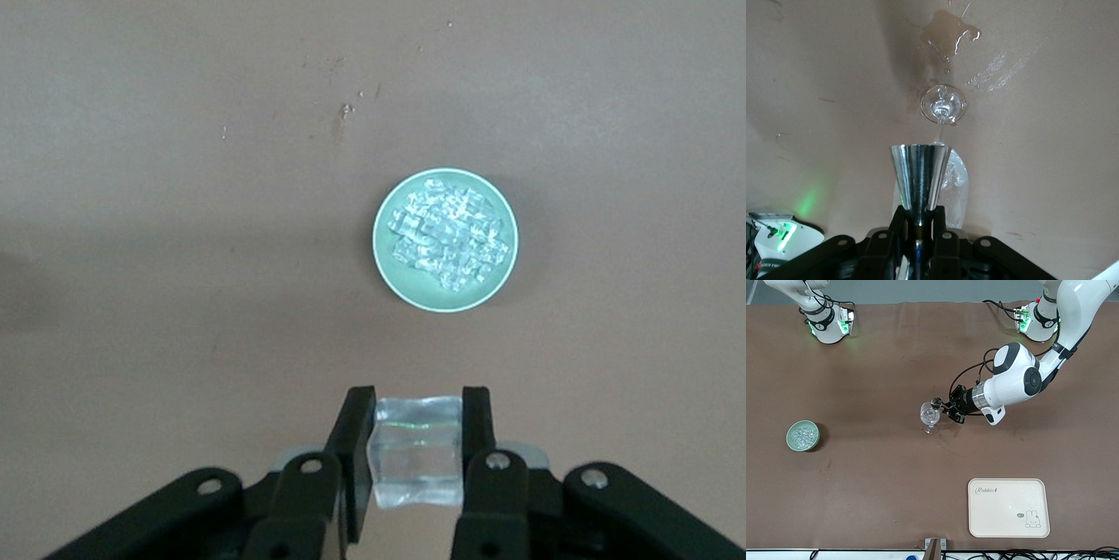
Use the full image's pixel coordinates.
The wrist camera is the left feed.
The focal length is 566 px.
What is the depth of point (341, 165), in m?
0.568
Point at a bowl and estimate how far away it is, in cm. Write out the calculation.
Pixel: (400, 282)
Endpoints: (372, 240), (517, 240)
Apparent size = 517 - 372 = 145 px
Real size ≈ 13.8 cm
Depth = focal length × real size / apparent size = 566 × 13.8 / 145 = 53.9 cm
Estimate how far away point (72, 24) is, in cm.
55.6
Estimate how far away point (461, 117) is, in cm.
56.4
